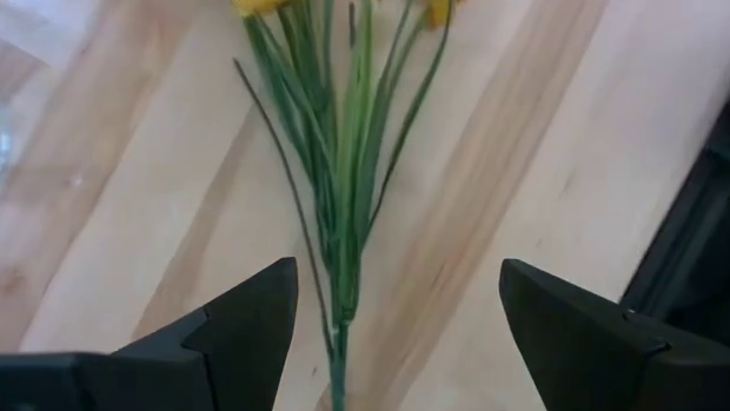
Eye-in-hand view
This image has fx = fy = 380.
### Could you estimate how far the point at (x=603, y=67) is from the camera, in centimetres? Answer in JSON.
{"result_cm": 20.9}

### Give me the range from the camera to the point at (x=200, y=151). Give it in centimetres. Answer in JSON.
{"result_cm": 20.3}

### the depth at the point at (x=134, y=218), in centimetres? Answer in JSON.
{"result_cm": 20.1}

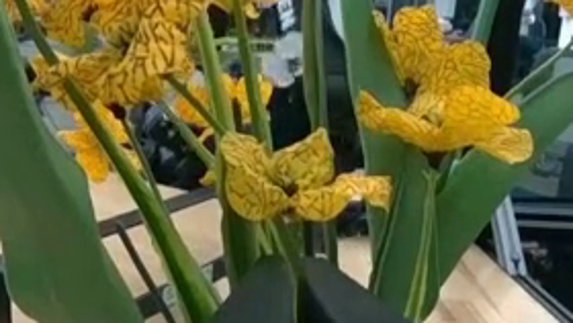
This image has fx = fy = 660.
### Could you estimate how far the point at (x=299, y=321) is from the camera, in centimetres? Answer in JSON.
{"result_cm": 9.2}

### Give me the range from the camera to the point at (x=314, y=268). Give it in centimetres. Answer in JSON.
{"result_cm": 10.0}

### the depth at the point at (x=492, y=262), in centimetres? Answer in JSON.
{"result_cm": 76.3}

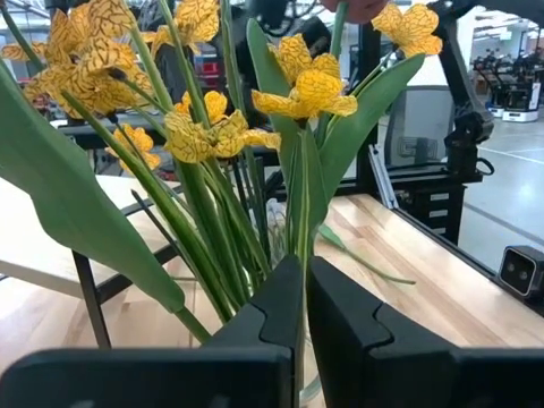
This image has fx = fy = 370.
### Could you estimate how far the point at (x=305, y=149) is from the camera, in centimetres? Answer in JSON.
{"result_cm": 13.8}

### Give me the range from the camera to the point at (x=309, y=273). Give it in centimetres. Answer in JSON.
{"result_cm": 9.2}

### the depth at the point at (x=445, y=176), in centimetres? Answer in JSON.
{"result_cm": 87.1}

